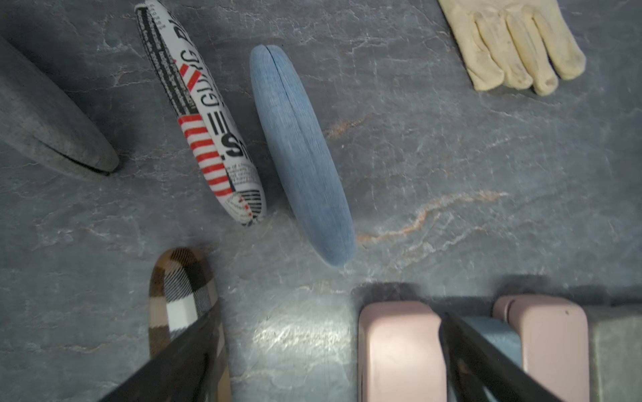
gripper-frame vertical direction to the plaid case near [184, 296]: Down.
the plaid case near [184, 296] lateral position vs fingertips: 8.5 centimetres to the left.
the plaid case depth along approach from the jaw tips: 3.6 centimetres.
